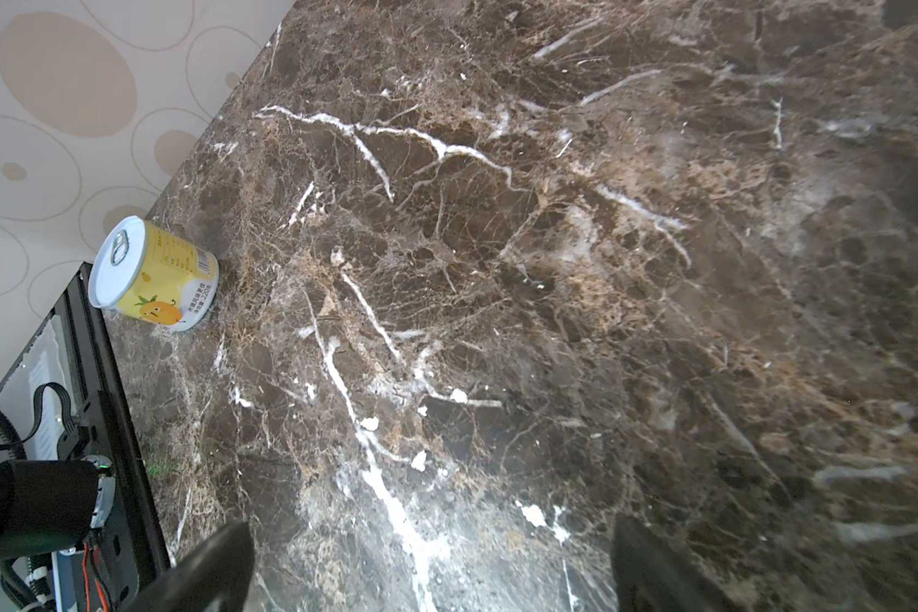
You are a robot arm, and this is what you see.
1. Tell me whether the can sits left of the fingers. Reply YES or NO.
YES
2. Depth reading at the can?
11.4 in
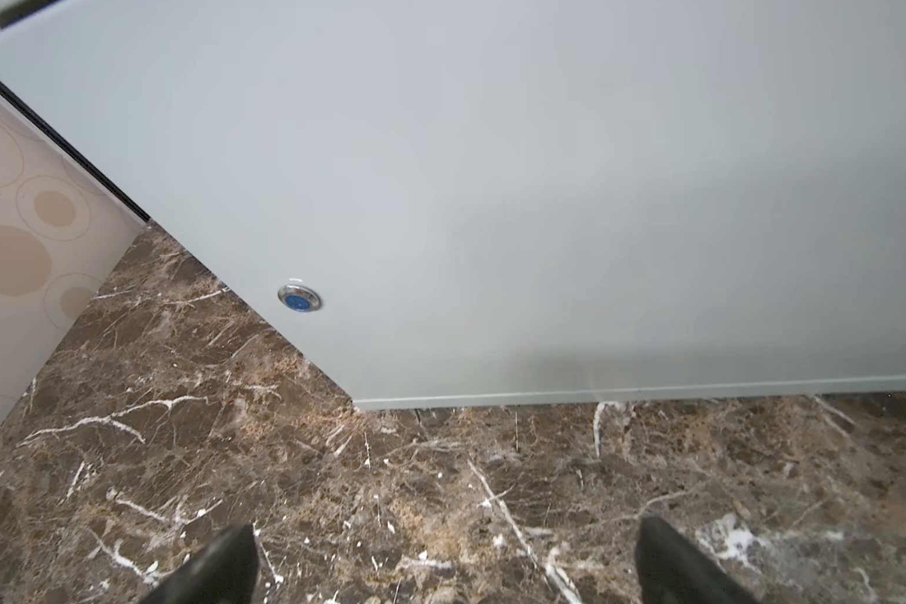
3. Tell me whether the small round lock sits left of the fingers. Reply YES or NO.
YES
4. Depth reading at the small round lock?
9.8 in
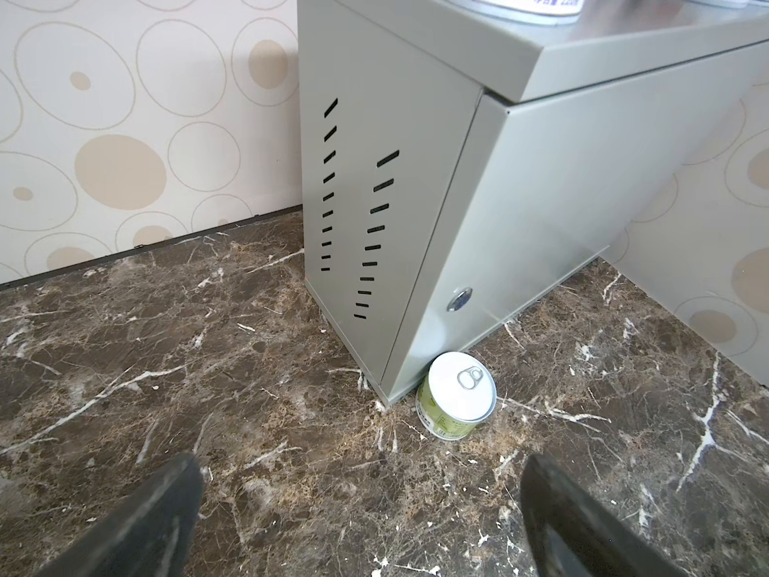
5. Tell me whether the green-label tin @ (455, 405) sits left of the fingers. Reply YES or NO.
NO
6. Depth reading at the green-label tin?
13.4 in
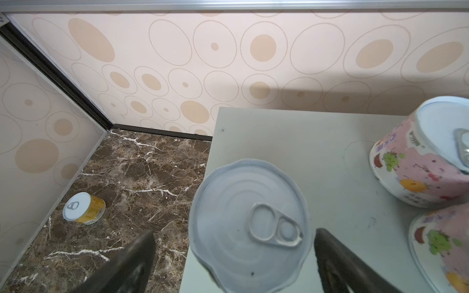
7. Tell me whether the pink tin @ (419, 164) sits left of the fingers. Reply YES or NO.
NO
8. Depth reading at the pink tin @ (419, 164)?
5.2 in
